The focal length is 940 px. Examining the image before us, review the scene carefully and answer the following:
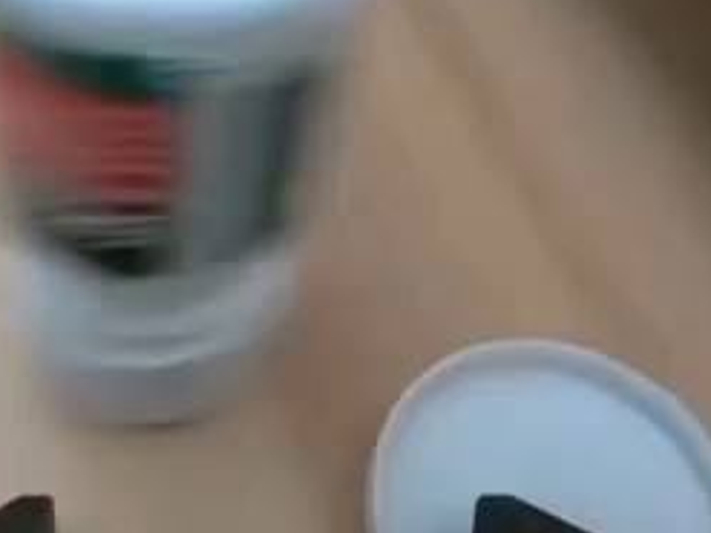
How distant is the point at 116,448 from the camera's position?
4.27 inches

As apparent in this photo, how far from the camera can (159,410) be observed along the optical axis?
0.108 meters

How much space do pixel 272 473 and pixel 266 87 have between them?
54 millimetres

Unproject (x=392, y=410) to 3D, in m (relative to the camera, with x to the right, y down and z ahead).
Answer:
(0.004, 0.018, 0.116)

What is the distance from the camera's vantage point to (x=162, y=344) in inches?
3.85

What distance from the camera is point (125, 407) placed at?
4.24 inches

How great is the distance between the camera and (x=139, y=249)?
0.275ft

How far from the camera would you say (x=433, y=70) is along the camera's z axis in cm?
15.2

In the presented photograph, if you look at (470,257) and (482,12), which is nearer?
(470,257)

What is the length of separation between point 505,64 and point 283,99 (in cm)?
8.7

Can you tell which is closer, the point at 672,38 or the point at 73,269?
the point at 73,269

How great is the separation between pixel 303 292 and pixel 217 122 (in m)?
0.055

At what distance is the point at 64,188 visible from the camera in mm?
77

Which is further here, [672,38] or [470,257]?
[672,38]

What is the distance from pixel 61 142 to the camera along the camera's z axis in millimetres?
73

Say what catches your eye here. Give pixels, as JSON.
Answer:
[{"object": "flat white round lid", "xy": [571, 511]}]

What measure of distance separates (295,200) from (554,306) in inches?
2.09

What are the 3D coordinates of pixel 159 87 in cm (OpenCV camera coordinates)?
(-1.4, -1.3, 6.8)
